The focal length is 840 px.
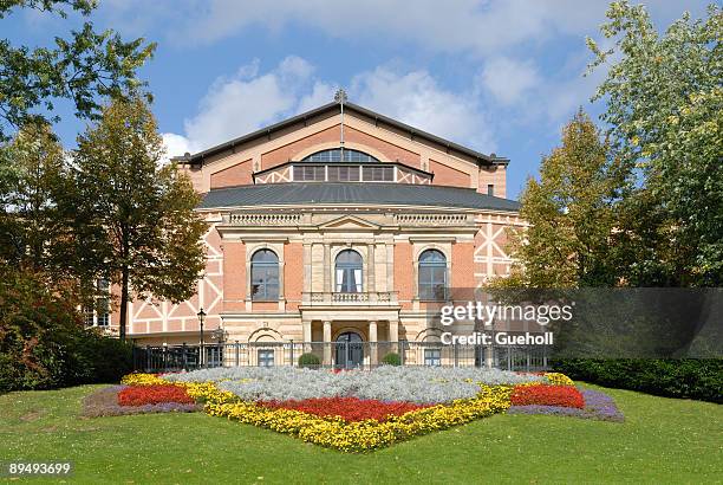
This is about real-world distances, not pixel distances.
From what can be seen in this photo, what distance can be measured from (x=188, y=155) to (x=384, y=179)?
1730 cm

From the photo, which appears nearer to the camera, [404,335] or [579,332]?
[579,332]

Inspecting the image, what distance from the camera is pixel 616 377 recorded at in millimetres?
28188

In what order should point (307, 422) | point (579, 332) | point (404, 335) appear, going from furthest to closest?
point (404, 335), point (579, 332), point (307, 422)

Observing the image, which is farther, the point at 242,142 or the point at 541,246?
the point at 242,142

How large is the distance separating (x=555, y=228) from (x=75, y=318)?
60.4ft

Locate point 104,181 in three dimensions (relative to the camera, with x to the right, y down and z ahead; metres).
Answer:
(-9.97, -2.36, 32.75)

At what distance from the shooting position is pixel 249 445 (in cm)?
1745

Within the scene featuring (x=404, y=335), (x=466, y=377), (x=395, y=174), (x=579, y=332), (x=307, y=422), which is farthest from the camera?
(x=395, y=174)

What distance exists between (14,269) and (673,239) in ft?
78.7

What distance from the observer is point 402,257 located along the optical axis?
147ft

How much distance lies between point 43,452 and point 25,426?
13.7 feet

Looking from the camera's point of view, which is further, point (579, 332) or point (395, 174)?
point (395, 174)

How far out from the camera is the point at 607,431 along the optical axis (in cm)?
1959

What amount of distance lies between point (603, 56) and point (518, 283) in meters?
9.57

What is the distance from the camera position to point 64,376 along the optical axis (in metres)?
26.1

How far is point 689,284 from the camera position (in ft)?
104

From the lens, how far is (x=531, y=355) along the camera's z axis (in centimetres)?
3300

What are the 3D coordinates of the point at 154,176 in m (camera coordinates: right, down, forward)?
(-8.27, -2.61, 33.66)

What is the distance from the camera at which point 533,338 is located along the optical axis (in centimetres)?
3541

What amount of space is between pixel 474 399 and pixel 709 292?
11.6 metres

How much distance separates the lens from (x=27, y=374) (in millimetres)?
24797

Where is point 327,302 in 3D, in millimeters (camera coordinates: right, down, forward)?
(-1692, 2998, 42406)
